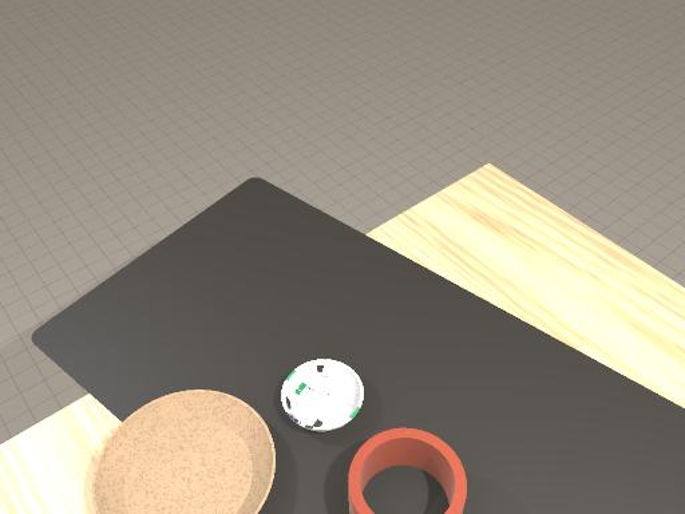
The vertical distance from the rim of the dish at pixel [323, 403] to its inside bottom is 1.4cm.
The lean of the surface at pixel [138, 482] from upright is 90°.
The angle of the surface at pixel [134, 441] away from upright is 50°.
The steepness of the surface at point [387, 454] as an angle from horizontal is 90°.
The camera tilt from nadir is 44°.
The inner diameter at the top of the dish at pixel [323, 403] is 7.2cm.
